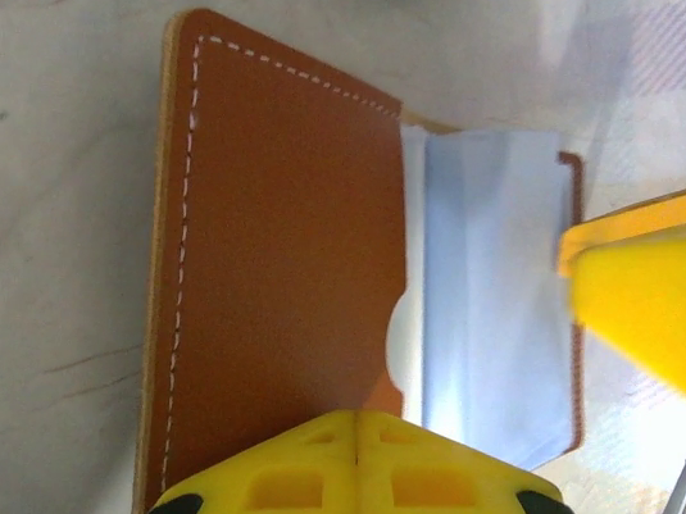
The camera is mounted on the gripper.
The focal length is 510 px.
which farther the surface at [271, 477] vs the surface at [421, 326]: The surface at [421, 326].
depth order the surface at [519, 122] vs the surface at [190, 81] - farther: The surface at [519, 122].
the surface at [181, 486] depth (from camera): 6.6 cm.
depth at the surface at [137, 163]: 7.7 cm.
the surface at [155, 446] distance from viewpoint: 6.9 cm.
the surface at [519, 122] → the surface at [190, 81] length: 13.3 cm.
